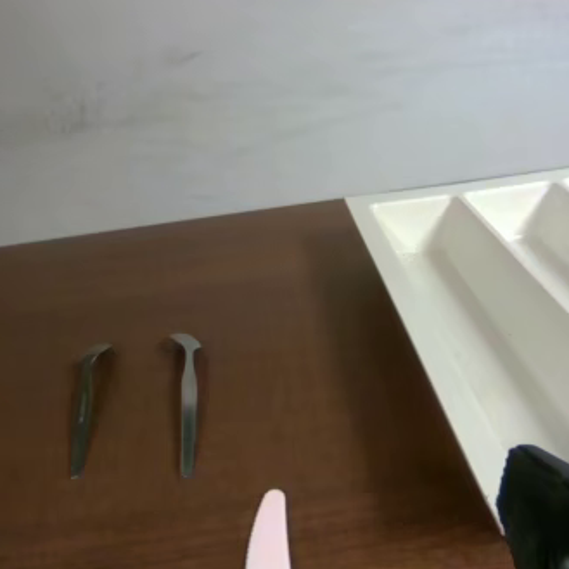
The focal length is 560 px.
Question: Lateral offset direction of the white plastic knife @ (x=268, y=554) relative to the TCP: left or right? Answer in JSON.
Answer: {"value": "right"}

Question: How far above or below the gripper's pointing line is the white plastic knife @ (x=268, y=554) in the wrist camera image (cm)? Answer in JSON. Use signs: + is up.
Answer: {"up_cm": -16.2}

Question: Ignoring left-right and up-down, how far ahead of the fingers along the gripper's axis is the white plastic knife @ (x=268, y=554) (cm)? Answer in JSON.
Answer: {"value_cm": 11.1}

